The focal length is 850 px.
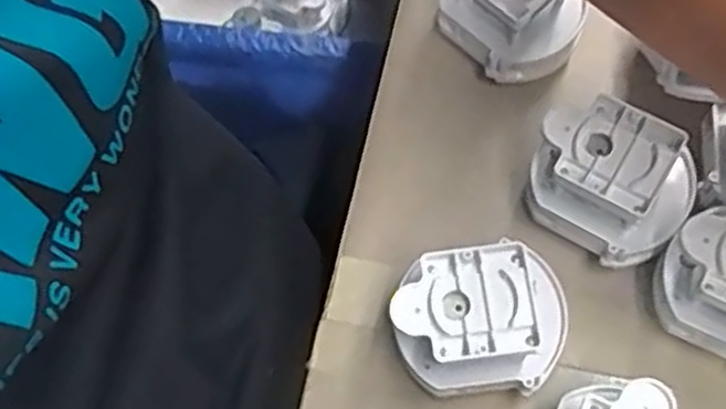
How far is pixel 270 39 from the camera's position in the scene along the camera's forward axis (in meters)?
0.645

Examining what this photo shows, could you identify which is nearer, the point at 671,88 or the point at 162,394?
the point at 162,394

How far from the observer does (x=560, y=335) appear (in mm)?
340

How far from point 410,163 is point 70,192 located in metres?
0.188

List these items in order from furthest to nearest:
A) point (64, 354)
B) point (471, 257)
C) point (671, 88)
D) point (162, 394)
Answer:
1. point (671, 88)
2. point (471, 257)
3. point (162, 394)
4. point (64, 354)

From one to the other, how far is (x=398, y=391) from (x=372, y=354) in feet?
0.066

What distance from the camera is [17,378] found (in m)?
0.251

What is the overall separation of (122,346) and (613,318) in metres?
0.210

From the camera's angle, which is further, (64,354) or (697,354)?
(697,354)

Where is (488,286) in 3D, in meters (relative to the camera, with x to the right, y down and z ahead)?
(0.050, 0.033, 0.332)

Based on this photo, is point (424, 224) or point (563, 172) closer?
point (563, 172)

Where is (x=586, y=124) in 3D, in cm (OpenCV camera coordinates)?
(9.4, -3.4, 35.5)

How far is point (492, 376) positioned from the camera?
13.31 inches

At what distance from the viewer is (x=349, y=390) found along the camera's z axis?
369 mm

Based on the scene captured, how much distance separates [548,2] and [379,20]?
14.47 inches

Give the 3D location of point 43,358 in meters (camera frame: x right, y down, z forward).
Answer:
(-0.096, 0.047, 0.260)

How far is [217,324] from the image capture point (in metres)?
0.332

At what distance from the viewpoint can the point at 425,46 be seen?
1.417 ft

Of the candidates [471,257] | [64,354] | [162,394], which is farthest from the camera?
[471,257]

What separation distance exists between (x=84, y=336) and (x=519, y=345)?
158 mm

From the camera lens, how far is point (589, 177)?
0.348m

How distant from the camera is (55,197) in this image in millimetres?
258

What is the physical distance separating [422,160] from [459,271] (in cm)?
9.1
